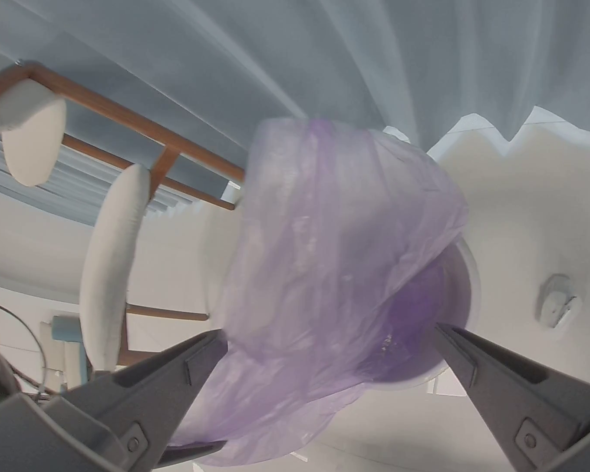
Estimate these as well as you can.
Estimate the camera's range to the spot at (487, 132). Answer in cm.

~37.9 cm

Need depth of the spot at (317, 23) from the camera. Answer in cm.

~27.6 cm

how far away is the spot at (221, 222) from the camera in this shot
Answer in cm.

~90.6 cm

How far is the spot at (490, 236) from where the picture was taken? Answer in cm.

~34.7 cm

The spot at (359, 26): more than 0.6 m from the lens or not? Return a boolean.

false

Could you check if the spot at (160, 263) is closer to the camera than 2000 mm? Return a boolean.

true

